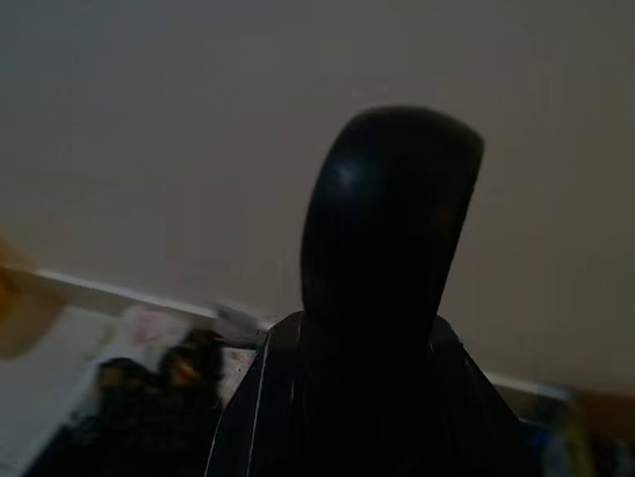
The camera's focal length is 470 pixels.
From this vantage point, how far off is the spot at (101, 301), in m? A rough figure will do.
0.87

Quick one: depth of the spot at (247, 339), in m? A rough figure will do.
0.78

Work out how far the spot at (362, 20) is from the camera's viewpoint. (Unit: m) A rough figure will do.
0.40

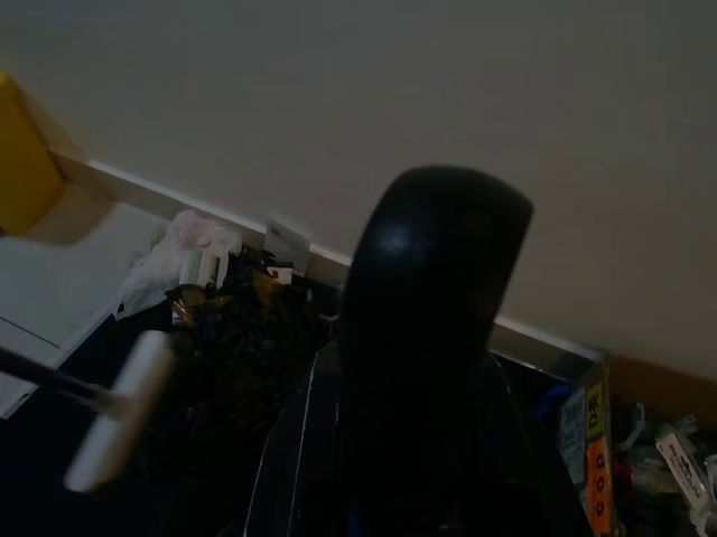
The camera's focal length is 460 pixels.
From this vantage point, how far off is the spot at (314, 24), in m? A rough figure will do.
0.45

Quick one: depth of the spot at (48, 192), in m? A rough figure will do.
0.88

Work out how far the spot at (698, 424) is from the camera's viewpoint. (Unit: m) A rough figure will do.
0.60

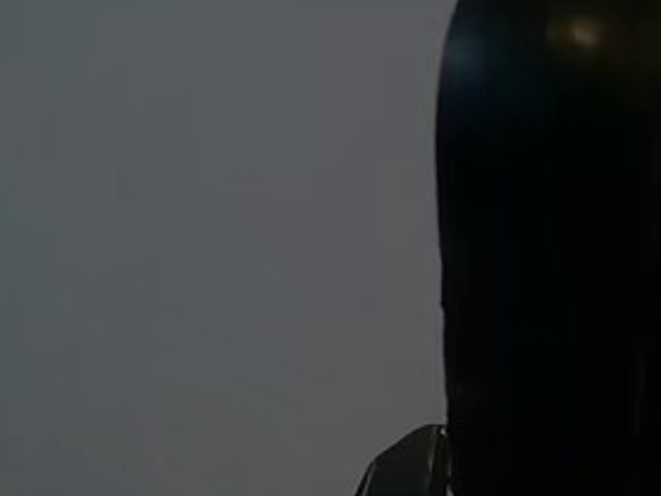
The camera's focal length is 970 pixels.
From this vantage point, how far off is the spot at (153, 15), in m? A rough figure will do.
0.46

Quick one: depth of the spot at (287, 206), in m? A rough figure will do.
0.47

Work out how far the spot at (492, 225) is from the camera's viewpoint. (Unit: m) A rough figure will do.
0.07

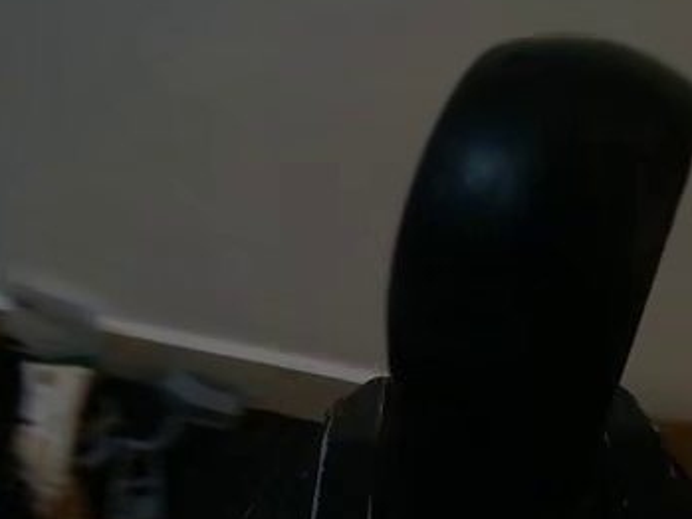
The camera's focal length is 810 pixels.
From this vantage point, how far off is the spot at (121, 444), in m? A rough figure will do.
0.73

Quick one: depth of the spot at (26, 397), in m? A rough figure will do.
0.72

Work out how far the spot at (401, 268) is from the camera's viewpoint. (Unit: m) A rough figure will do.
0.07

